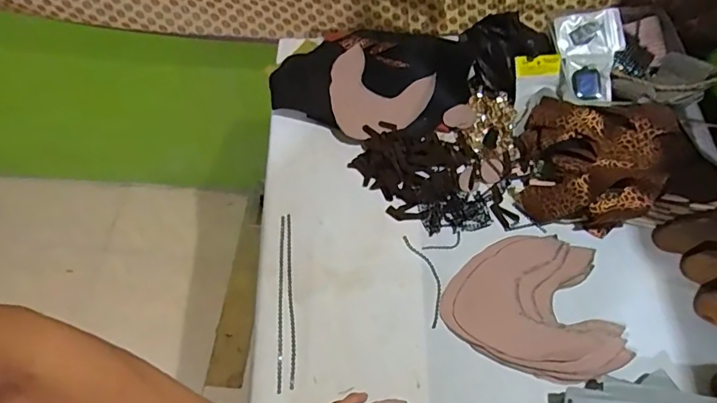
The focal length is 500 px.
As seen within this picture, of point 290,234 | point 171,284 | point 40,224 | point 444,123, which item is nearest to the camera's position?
point 290,234

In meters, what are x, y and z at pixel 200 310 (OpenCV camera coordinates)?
(-0.505, 0.347, 1.584)

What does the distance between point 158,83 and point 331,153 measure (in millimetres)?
654

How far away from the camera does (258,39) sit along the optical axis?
3.343 ft

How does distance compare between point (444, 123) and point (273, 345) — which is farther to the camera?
point (444, 123)

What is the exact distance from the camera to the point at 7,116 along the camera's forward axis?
54.93 inches

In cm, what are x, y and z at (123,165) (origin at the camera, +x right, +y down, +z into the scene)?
(-73.0, -11.4, 154.8)

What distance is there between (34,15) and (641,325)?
46.88 inches

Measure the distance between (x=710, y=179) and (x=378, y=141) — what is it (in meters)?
0.47

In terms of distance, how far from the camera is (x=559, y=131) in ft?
2.34

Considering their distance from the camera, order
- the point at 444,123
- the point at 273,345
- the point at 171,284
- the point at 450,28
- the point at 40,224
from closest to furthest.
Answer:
1. the point at 273,345
2. the point at 444,123
3. the point at 450,28
4. the point at 171,284
5. the point at 40,224

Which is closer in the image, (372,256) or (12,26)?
(372,256)

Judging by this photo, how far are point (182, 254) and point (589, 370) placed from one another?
121.9 centimetres

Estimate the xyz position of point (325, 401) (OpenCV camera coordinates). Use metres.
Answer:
(-0.040, 0.240, 0.595)

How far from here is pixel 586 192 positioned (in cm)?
66.3

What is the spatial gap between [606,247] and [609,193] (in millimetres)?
79

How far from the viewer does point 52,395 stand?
1.104 feet

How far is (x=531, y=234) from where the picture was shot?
2.285 ft

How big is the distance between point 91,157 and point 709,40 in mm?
1615

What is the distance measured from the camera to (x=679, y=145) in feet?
2.23

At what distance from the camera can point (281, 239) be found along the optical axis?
700mm

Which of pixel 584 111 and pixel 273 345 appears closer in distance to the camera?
pixel 273 345

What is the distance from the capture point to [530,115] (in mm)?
732
